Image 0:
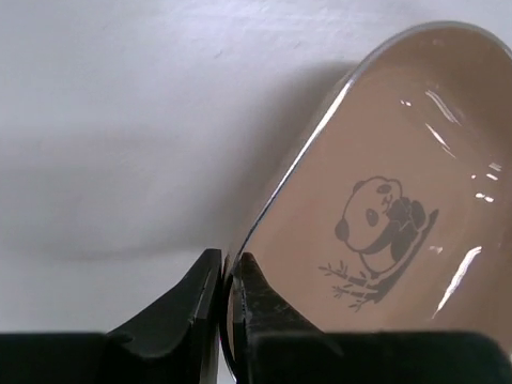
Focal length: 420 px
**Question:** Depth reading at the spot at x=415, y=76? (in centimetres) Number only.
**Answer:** 15.8

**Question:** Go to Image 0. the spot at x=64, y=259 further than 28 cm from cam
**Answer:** no

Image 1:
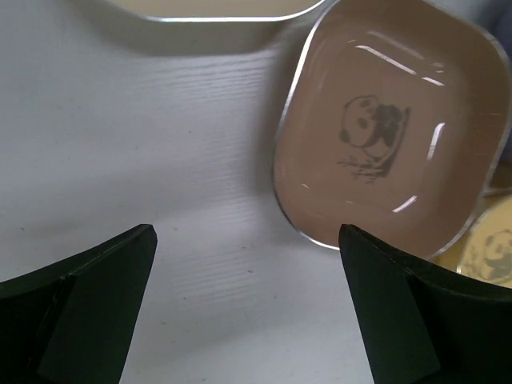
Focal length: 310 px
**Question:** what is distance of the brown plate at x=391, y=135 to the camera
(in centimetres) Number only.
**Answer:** 20.9

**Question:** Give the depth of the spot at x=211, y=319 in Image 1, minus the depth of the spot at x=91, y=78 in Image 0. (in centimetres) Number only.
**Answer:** 5.4

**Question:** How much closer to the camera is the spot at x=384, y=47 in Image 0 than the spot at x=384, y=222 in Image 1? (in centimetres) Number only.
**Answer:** 6.5

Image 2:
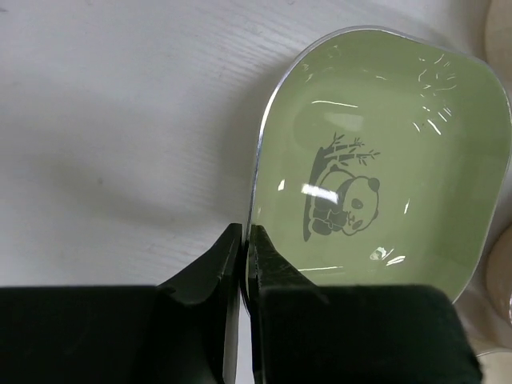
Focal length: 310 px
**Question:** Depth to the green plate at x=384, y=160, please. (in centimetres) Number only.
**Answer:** 17.5

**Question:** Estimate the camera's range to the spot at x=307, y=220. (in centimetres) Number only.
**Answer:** 17.4

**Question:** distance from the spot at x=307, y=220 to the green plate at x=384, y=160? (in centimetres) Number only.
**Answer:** 5.5

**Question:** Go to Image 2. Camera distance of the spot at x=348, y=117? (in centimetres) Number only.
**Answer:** 16.5

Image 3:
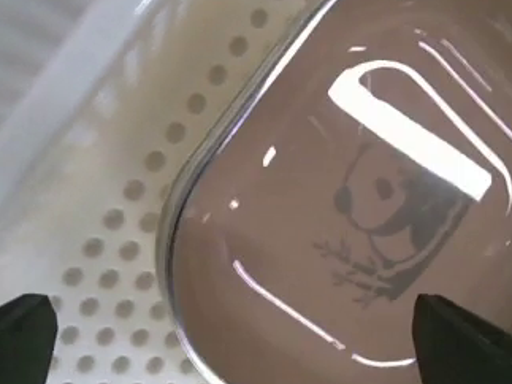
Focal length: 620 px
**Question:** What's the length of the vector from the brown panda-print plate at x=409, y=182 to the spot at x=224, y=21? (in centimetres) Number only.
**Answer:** 8.3

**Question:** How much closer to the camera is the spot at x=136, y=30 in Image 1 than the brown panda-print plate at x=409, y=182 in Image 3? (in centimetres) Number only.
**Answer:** 5.2

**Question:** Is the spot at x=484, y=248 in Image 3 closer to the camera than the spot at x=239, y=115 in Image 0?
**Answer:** no

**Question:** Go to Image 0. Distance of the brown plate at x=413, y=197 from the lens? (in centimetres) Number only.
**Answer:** 17.3

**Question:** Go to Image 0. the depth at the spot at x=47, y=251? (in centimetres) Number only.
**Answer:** 16.1

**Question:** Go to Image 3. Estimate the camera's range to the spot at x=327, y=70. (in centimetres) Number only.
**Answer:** 19.9

